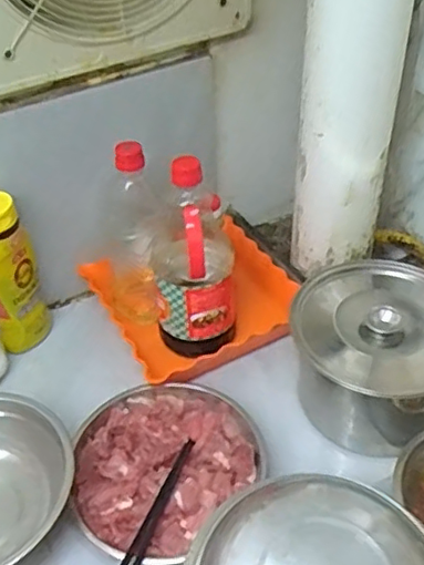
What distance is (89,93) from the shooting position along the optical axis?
79.3 centimetres

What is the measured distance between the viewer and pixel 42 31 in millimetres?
707

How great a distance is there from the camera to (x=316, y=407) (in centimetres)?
77.3

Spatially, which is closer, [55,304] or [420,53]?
[420,53]

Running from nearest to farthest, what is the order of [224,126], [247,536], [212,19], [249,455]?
[247,536] → [249,455] → [212,19] → [224,126]

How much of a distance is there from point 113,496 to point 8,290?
0.290 meters

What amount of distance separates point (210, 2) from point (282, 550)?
2.012ft

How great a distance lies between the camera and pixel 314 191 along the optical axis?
829 millimetres

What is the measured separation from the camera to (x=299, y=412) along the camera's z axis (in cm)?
79.3

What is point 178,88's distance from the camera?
2.783ft

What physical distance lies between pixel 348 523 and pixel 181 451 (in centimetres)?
23.9

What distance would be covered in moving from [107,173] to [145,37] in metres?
0.184

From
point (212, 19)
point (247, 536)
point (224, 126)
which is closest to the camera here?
point (247, 536)

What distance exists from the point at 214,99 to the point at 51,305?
1.232 feet

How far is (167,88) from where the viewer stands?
33.02 inches

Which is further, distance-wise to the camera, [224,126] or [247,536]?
[224,126]

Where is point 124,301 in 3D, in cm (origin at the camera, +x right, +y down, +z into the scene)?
(-12.5, 2.7, 94.0)

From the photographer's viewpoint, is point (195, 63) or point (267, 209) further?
point (267, 209)

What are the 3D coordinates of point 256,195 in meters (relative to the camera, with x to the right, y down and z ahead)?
(0.070, -0.138, 1.040)

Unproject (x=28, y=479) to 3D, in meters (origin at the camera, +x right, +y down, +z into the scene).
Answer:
(-0.204, 0.217, 0.738)

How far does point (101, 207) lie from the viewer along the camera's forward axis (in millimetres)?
878

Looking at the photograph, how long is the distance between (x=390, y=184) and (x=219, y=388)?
0.384 metres

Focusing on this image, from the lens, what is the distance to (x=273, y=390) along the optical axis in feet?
2.719
